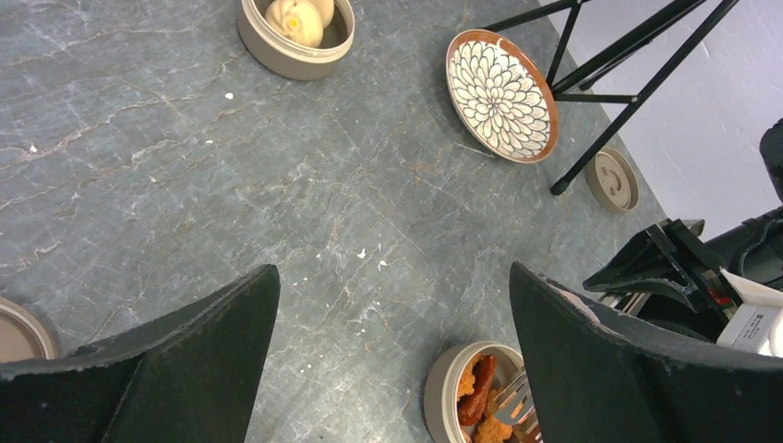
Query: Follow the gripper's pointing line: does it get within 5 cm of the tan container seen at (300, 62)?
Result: no
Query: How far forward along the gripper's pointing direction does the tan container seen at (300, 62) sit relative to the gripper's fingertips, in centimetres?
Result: approximately 29.5 cm
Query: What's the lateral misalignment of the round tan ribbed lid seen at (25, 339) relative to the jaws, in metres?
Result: left by 0.242 m
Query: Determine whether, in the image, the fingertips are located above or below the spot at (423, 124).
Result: below
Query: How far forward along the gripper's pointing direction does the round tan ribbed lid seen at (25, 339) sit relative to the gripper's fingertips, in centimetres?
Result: approximately 2.7 cm
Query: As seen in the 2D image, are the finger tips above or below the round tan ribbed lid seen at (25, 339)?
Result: above
